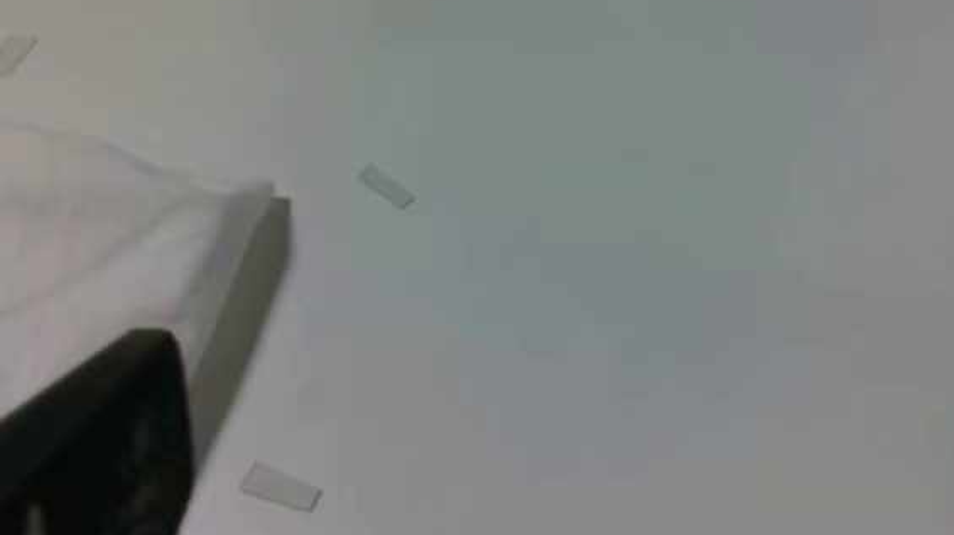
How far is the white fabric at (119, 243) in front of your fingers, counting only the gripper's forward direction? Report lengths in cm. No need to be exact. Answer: 24 centimeters
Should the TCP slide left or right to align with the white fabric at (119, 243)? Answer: left
